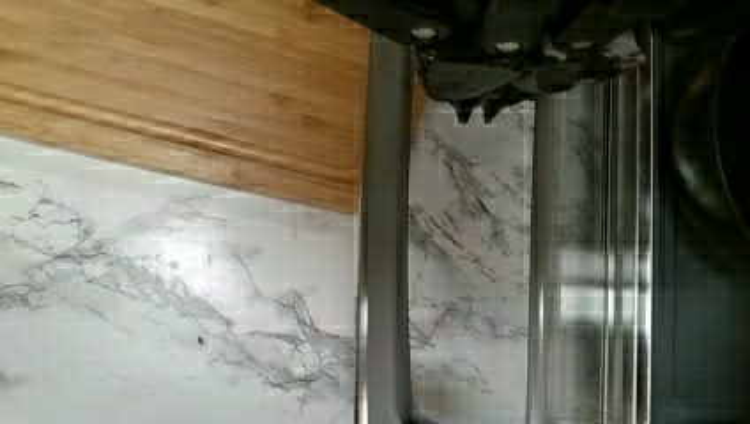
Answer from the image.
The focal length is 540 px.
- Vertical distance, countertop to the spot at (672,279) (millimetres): 47
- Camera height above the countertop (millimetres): 314
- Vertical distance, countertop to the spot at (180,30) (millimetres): 20
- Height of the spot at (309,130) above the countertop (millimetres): 20
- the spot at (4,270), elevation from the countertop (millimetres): 0
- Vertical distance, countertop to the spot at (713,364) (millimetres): 38
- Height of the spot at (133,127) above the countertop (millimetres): 19
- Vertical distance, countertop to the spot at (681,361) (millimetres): 42
